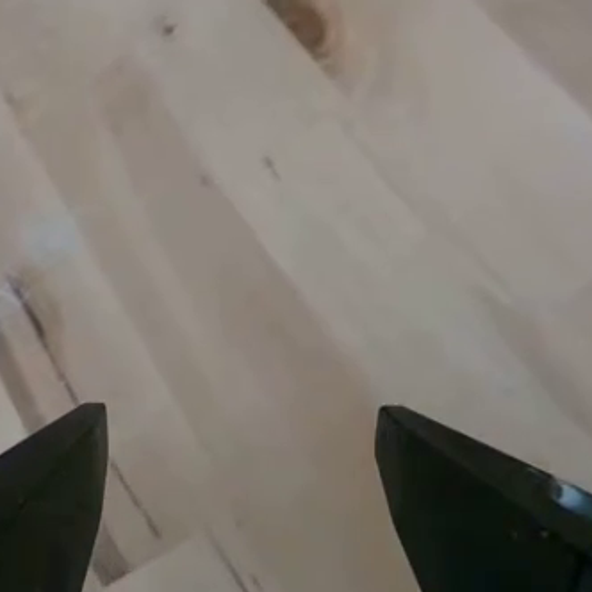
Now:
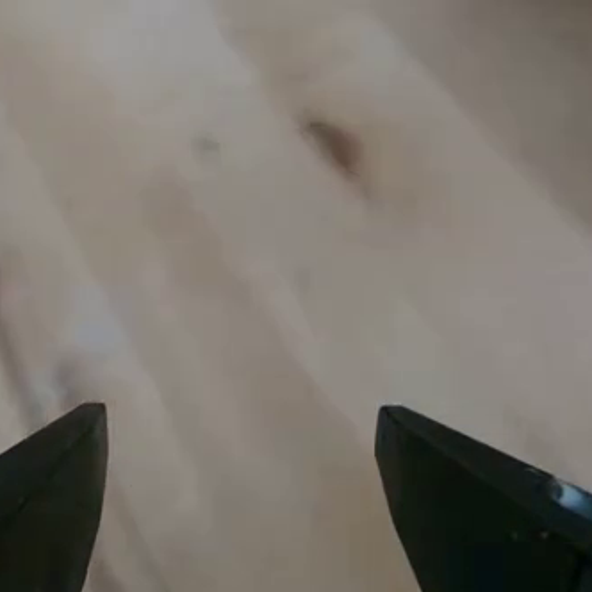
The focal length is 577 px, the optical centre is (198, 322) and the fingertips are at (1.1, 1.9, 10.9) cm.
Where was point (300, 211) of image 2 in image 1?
[267, 96]
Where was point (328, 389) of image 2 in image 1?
[305, 289]
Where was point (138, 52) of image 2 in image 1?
out of view
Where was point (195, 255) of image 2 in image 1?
[157, 150]
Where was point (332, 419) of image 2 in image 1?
[312, 326]
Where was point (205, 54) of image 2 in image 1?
out of view
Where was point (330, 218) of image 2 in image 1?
[299, 103]
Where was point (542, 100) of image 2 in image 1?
out of view
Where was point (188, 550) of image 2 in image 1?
[158, 456]
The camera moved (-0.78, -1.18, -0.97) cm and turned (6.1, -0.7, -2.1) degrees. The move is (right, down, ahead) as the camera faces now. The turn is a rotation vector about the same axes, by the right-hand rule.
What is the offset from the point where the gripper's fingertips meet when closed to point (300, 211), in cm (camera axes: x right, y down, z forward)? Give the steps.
In image 1: (267, 96)
Lens distortion: small
With the camera's turn undone = (267, 96) rotated by (-6.1, 0.7, 2.1) degrees = (279, 167)
Disparity in y = 167 - 211 = -44 px
Pixels from centre = 167 - 322 = -155 px
Depth = (focal length * move down - pixels from centre * move ahead) / disparity = (577 * (-1.18) - (-155) * (-0.97)) / (-44) = (-680.86 - 150.35) / (-44) = -831.21 / (-44) = 18.9 cm
Right of the camera = (x - centre x) * depth / focal length = (300 - 198) * 18.9 / 577 = 3.3 cm
Down from the camera = (y - centre y) * depth / focal length = (211 - 322) * 18.9 / 577 = -3.6 cm
Offset = (right, down, depth) - fingertips = (3.3, -3.6, 18.9) - (1.1, 1.9, 10.9) = (2.2, -5.5, 8.0) cm
If I closed now, would that point be between the fingertips? no
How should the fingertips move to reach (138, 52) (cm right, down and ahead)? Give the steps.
In image 1: out of view, so can't triangulate
Depth by eye ≈ 22.3 cm
Right of the camera = (x - centre x) * depth / focal length = (138 - 198) * 22.3 / 577 = -2.3 cm
Down from the camera = (y - centre y) * depth / focal length = (52 - 322) * 22.3 / 577 = -10.4 cm
Offset = (right, down, depth) - fingertips = (-2.3, -10.4, 22.3) - (1.1, 1.9, 10.9) = (-3.4, -12.3, 11.4) cm
If I closed now, would that point be between the fingertips? no
